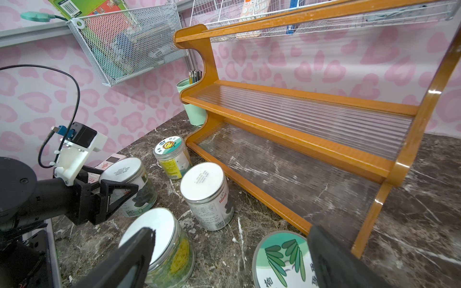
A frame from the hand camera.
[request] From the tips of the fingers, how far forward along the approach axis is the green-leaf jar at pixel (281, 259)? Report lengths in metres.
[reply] It's 0.054 m.
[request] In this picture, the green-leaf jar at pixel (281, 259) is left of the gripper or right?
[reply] Right!
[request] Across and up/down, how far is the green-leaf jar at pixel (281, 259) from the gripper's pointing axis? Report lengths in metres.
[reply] It's 0.062 m right and 0.113 m down.
